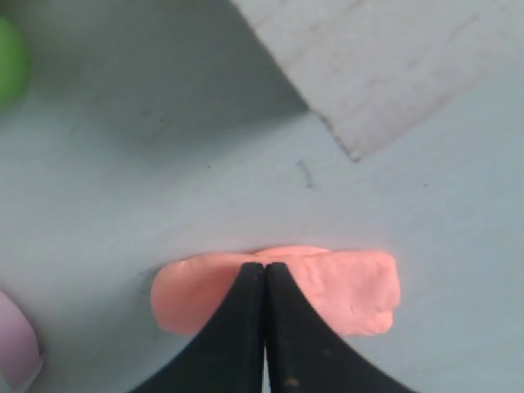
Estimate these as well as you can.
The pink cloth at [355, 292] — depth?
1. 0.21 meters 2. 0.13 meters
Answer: 2
